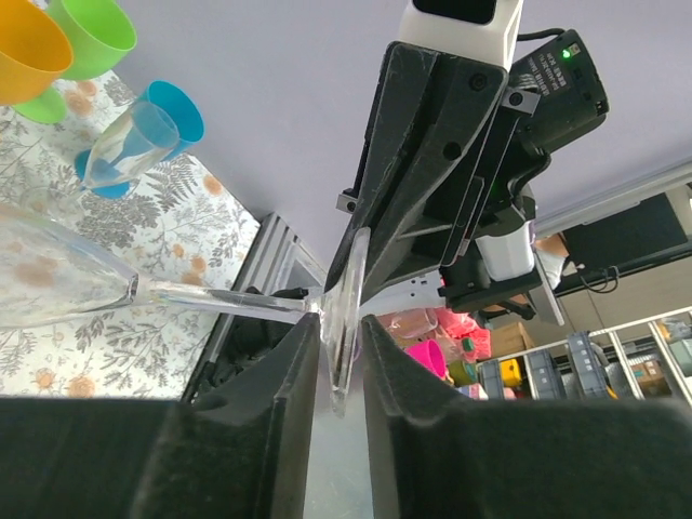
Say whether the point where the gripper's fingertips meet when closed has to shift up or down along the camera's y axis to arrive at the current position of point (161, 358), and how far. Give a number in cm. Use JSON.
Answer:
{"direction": "down", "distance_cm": 10.6}

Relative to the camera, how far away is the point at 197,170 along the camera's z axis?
756 millimetres

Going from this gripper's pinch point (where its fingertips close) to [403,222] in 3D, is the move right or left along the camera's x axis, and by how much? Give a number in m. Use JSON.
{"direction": "right", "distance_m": 0.027}

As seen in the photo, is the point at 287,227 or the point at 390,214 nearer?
the point at 390,214

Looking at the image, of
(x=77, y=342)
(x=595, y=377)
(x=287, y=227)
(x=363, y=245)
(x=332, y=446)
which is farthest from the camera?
(x=595, y=377)

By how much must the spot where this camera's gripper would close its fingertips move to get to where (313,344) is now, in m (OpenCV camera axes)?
(-0.006, 0.003, -0.034)

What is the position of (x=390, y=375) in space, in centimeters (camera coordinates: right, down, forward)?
(0.9, 2.3, 8.8)

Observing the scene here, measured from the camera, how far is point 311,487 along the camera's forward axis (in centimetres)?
69.6

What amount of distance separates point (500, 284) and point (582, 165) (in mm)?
379

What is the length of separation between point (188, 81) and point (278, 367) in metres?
0.769

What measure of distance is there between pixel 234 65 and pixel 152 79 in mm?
151

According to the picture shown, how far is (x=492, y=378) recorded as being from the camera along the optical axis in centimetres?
463.6

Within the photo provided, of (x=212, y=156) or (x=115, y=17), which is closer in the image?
(x=115, y=17)

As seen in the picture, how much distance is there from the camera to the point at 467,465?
31 mm

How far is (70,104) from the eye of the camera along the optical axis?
0.588m

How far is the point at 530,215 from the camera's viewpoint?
35.6cm

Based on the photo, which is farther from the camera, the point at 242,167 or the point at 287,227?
the point at 287,227

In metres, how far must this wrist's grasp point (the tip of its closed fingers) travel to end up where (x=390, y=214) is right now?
0.054

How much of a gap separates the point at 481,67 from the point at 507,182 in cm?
14.5

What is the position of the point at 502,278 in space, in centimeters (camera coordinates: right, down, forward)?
(19.9, 1.7, 54.7)

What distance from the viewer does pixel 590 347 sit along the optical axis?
397.7 cm

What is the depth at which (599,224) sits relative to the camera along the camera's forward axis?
900 mm

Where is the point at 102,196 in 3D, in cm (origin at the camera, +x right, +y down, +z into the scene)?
(-34.1, -9.5, 57.6)

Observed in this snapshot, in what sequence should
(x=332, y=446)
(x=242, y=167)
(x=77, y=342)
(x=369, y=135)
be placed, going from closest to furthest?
(x=369, y=135), (x=77, y=342), (x=332, y=446), (x=242, y=167)

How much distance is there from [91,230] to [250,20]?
15.82 inches

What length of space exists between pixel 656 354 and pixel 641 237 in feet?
12.474

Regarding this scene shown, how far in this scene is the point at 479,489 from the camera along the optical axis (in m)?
0.030
